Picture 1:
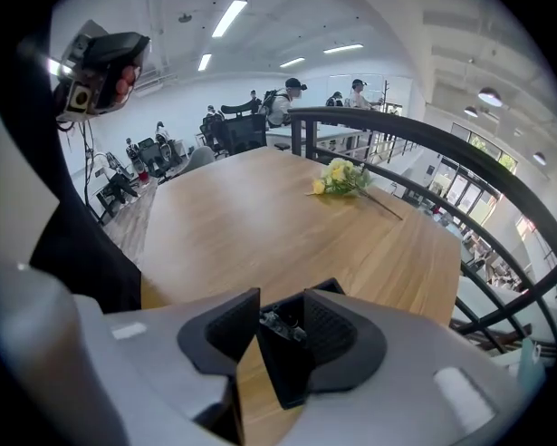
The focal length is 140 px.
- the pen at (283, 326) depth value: 10 cm
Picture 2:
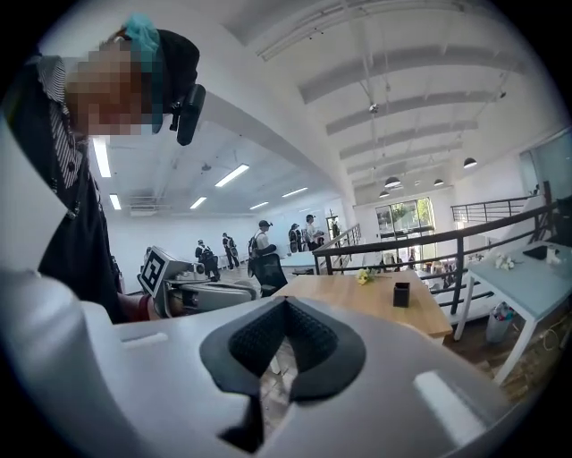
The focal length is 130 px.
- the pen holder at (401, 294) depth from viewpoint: 55 cm
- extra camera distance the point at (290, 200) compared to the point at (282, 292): 509 cm
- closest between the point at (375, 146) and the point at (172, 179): the point at (172, 179)
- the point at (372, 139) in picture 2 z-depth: 345 cm
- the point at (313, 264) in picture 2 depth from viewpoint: 188 cm
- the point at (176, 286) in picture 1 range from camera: 24 cm
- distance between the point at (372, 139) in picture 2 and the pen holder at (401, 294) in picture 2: 490 cm
